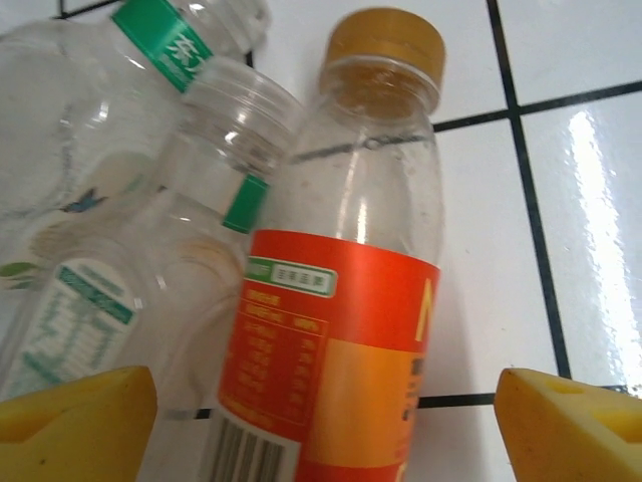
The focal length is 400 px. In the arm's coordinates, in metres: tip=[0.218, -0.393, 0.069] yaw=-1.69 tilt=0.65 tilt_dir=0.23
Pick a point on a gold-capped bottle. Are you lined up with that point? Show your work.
Gold-capped bottle: pixel (342, 331)
Going straight down, the gripper lands at: (325, 387)
Gap right in the picture ≈ 0.005 m
Gap up in the picture ≈ 0.014 m
Picture right, in the arm's axes = (cos(yaw), sin(yaw)) = (cos(-1.69), sin(-1.69)) = (-0.119, -0.993)
Picture up, in the arm's axes = (-sin(yaw), cos(yaw)) = (0.993, -0.119)
Move = gap right × picture right + gap up × picture up = 0.005 × (-0.119, -0.993) + 0.014 × (0.993, -0.119) = (0.013, -0.007) m
Target = tip + move = (0.218, -0.393) + (0.013, -0.007) = (0.231, -0.400) m
Length of the move = √(0.013² + (-0.007)²) = 0.015 m
Lined up (within 0.02 m)? 0.015 < 0.02, so yes
